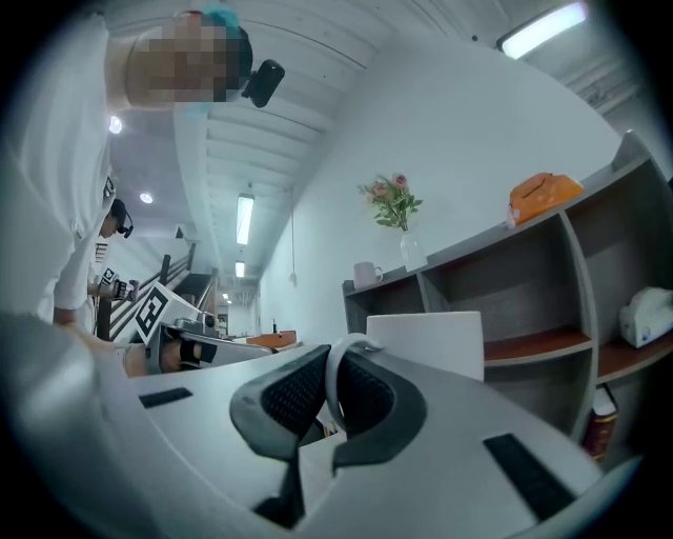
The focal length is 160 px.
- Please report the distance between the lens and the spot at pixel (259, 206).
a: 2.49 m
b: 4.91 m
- a
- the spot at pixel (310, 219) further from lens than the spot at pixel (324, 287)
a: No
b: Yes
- b
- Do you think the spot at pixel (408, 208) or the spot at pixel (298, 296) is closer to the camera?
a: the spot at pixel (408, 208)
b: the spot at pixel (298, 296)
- a
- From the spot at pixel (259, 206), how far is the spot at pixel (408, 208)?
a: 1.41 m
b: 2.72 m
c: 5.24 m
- b
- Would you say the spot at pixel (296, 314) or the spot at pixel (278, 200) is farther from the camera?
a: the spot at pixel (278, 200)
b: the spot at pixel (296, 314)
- a
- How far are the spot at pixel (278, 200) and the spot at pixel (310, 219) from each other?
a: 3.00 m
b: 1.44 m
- b
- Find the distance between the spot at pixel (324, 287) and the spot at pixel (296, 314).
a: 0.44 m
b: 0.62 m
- b
